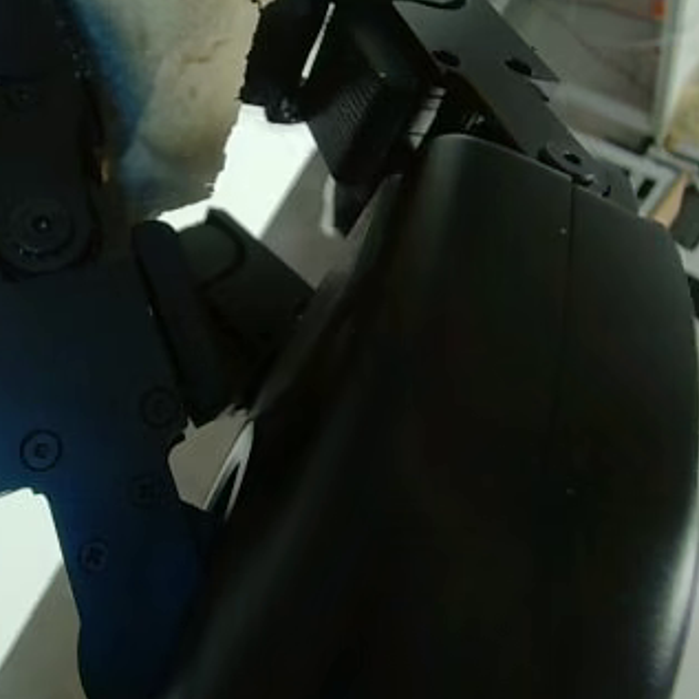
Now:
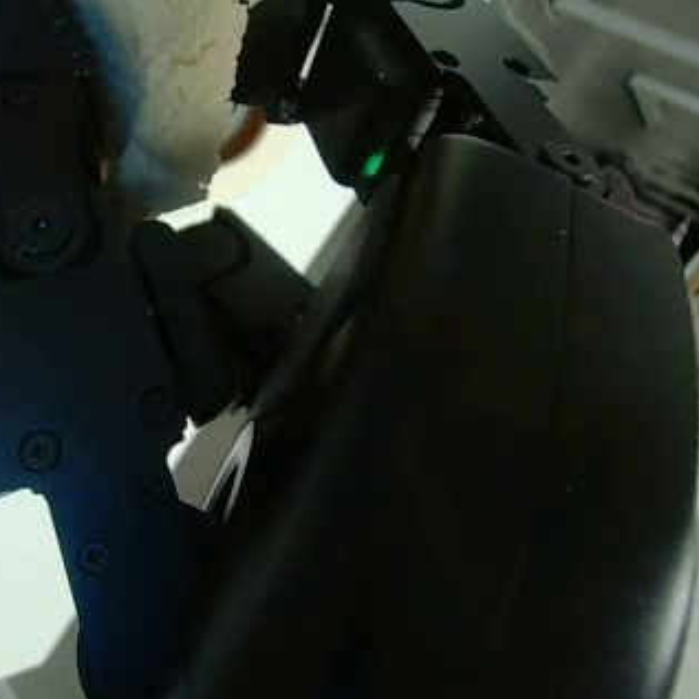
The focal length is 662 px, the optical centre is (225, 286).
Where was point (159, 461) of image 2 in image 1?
on the gripper
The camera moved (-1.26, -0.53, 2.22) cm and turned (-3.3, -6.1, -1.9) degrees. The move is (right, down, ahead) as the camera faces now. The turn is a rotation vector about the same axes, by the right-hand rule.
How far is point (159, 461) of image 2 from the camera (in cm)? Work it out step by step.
In image 1: it moves with the camera, so can't triangulate
Depth ~ 7.3 cm
